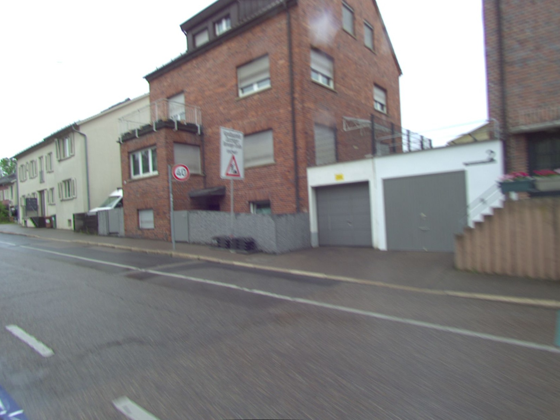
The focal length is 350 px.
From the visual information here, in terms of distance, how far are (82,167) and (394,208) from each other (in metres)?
19.2

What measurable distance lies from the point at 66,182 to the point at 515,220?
2492 centimetres

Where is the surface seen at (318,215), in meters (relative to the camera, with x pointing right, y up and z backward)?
(1.39, -0.19, -12.68)

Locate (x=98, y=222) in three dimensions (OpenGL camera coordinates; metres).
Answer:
(-9.93, -0.66, -18.64)

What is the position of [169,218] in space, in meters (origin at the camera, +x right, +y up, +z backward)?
(-4.66, -0.34, -14.47)

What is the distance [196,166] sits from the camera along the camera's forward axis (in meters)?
15.8

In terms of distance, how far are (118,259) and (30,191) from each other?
89.1 feet

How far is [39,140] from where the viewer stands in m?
29.3

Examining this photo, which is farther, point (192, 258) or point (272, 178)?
point (272, 178)

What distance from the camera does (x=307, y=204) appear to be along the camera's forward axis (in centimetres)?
1253

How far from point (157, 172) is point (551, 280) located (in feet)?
45.0

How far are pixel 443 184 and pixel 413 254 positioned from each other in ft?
6.76

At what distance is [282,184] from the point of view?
13145 mm

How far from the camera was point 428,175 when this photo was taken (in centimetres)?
997

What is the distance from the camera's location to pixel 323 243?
12613 millimetres

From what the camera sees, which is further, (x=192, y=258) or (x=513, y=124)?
(x=192, y=258)

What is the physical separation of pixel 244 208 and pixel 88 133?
13.7m

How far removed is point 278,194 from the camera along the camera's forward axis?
1331 cm

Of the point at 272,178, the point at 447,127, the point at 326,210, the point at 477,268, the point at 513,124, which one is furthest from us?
the point at 272,178

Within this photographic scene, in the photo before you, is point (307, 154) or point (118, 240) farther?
point (118, 240)

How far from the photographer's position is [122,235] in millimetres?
16966

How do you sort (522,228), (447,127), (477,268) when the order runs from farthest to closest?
(447,127) → (477,268) → (522,228)

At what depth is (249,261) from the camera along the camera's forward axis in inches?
386
